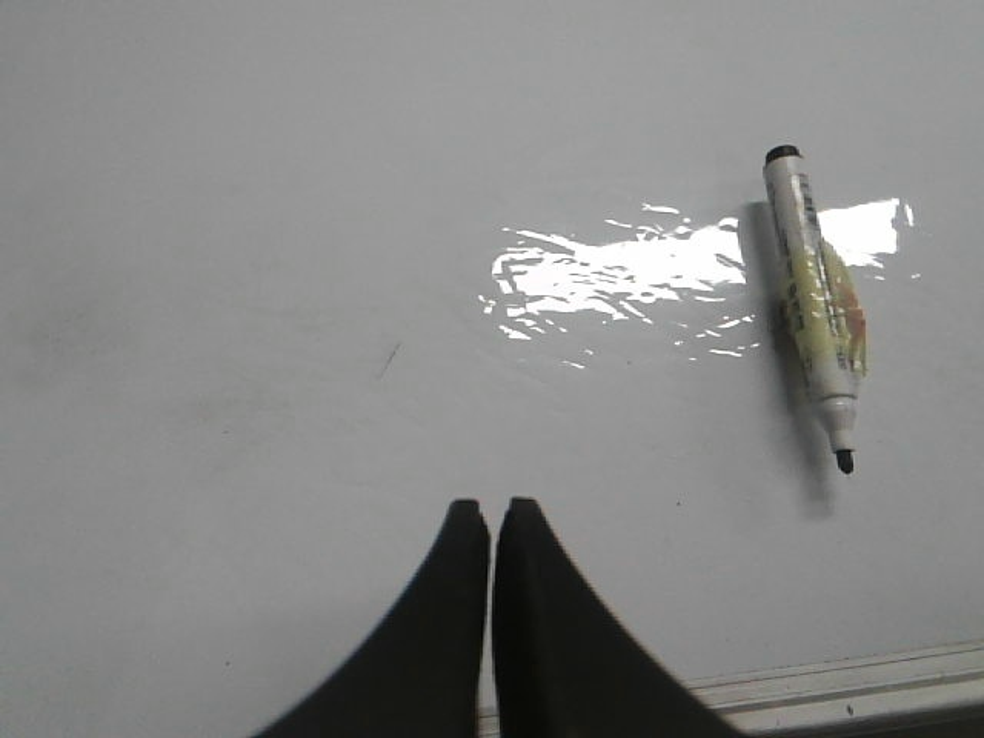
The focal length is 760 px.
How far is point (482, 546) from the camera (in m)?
0.097
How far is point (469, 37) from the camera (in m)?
0.369
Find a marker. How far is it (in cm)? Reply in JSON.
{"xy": [821, 311], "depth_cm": 25.2}
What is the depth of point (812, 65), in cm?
35.2
